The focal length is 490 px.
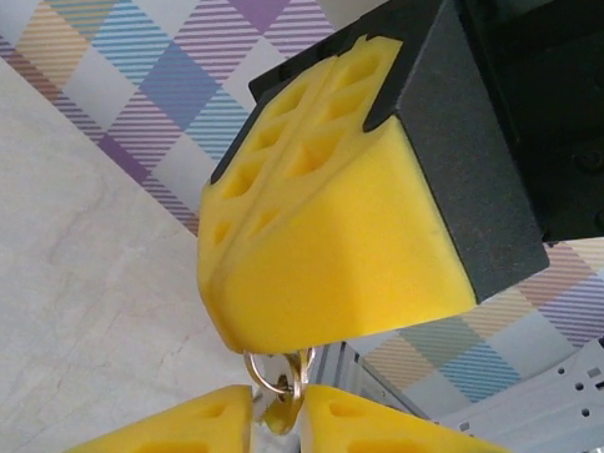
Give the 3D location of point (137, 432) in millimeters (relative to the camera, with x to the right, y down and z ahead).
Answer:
(-24, 30, 70)

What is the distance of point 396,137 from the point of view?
0.07m

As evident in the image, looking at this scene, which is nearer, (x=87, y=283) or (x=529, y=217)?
(x=529, y=217)

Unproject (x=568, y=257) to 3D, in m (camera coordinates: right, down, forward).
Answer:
(0.355, 0.042, 0.672)

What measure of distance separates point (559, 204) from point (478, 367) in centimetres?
71.8

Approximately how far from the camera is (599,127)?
104 millimetres

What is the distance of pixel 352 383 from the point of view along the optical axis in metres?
0.72

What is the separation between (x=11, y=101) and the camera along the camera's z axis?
58.6 centimetres

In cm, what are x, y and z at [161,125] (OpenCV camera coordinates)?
(-20.3, -14.6, 69.5)

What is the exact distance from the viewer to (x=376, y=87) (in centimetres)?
8.3

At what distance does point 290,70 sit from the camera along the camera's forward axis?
5.14 inches

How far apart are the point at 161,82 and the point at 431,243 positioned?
663mm

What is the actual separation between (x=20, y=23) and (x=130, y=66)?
0.575ft

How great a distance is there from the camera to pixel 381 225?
0.239ft

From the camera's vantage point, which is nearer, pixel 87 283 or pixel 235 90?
pixel 87 283

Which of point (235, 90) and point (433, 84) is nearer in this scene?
point (433, 84)

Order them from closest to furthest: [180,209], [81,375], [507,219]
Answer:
[507,219], [81,375], [180,209]

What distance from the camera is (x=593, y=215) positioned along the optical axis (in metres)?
0.11

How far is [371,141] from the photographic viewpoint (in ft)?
0.23

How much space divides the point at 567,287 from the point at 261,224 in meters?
0.72

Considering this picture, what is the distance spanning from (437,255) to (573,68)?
0.187 feet

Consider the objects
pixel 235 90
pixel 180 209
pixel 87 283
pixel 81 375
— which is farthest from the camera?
pixel 180 209

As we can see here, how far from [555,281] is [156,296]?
531mm
